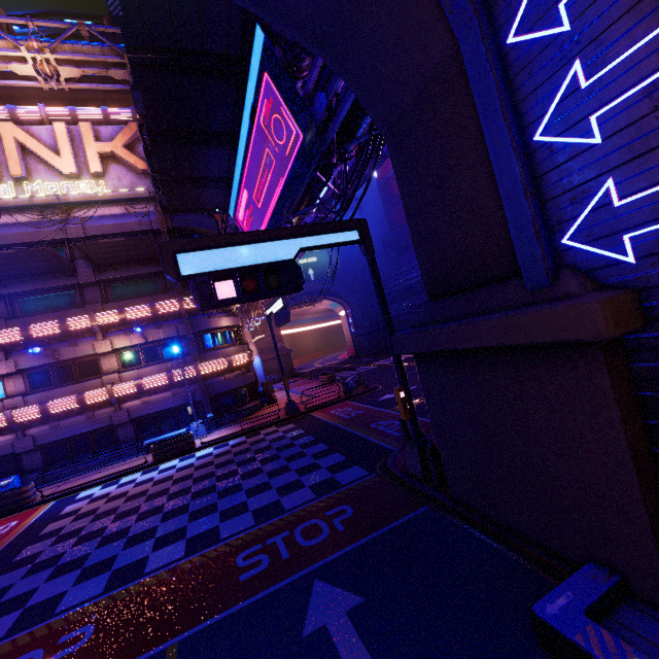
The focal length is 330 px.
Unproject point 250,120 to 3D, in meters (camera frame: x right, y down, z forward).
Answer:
(-3.46, -9.16, 14.47)

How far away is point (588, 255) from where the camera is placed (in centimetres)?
422

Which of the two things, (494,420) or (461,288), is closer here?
(494,420)

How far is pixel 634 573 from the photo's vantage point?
4.22 metres

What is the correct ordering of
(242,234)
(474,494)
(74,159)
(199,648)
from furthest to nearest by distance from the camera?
(74,159), (242,234), (474,494), (199,648)

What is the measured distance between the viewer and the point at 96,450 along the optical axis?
2111 cm

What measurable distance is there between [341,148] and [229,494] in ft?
41.9

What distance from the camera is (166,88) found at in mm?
13344

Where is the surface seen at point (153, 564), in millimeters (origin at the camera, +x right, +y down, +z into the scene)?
(-4437, 5947, 8328)

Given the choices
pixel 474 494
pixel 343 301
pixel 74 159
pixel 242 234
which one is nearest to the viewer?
pixel 474 494

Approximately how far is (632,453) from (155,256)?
79.4 feet

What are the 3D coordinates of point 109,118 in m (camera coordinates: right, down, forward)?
(-14.96, -14.33, 22.42)

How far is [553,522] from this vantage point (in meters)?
5.16

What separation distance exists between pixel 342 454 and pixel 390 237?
141 ft

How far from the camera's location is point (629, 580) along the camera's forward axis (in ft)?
14.1

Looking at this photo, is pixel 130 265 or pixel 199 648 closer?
pixel 199 648

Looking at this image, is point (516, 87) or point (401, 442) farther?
point (401, 442)

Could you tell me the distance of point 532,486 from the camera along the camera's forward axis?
5.36m

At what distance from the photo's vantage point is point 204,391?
23.0m

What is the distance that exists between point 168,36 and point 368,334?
43.7 meters

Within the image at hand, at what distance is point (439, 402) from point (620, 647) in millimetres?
4071

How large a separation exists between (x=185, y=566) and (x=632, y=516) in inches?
347

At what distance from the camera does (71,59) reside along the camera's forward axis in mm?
19938
